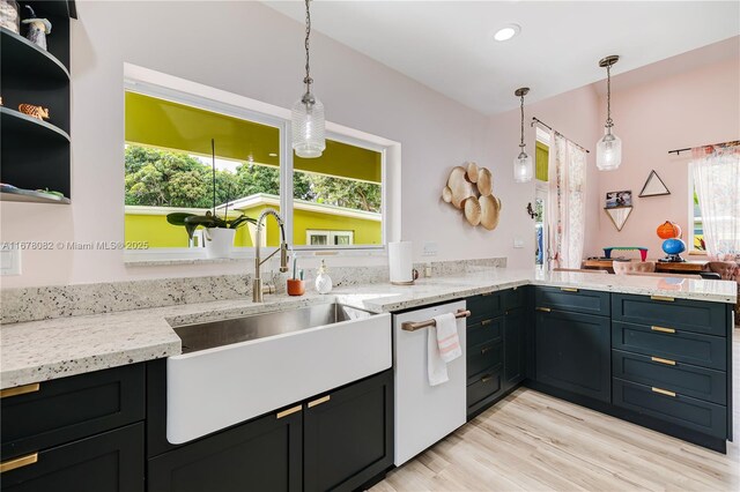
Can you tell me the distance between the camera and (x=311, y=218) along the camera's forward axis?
2.21m

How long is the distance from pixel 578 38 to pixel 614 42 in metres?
0.25

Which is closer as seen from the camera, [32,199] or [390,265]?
[32,199]

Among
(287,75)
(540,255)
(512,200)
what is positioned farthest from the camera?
(540,255)

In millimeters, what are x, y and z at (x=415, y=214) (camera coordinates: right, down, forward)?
(372, -259, 2656)

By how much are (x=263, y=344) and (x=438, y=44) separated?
2.13 metres

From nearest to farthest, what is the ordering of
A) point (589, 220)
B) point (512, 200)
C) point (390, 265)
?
point (390, 265)
point (512, 200)
point (589, 220)

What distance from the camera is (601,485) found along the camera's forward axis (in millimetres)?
1526

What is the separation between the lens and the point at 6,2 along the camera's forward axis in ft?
3.41

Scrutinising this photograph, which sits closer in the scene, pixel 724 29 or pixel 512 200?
pixel 724 29

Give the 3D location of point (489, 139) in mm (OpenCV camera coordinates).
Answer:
(1251, -1118, 3412)

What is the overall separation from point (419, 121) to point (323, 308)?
1767 millimetres

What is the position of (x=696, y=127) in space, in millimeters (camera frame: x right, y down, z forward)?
(4853, -1761, 4848)

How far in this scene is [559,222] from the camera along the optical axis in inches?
177

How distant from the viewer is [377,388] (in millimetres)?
1485

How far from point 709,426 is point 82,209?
323cm

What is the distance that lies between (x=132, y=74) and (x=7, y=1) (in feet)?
1.54

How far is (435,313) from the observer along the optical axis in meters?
1.73

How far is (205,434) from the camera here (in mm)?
1003

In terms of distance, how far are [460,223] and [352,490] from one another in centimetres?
228

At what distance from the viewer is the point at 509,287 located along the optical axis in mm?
2279

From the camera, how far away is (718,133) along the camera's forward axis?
4648 mm

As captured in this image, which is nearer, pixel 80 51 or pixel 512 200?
pixel 80 51
